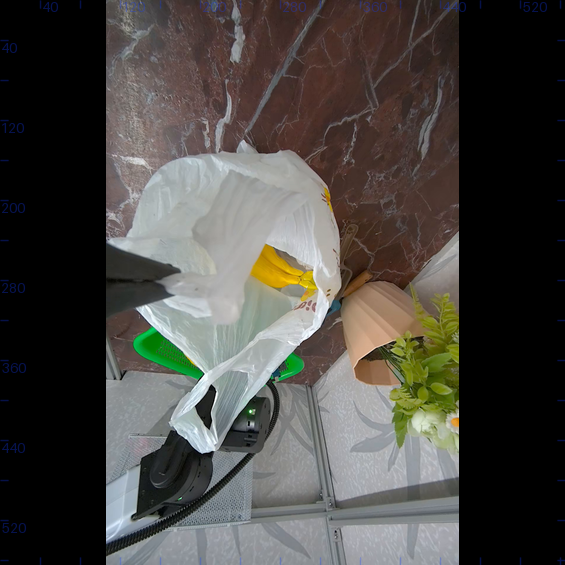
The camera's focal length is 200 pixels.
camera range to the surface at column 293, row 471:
694 millimetres.
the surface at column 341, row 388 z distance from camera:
750 millimetres.
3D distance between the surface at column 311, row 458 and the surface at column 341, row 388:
276 millimetres.
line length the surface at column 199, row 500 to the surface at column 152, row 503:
72 millimetres.
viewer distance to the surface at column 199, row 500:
278 millimetres.
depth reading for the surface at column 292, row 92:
274 millimetres.
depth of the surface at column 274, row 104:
282 millimetres.
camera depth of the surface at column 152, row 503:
235 millimetres.
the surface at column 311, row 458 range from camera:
736 millimetres.
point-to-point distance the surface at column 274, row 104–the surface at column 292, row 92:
27 millimetres.
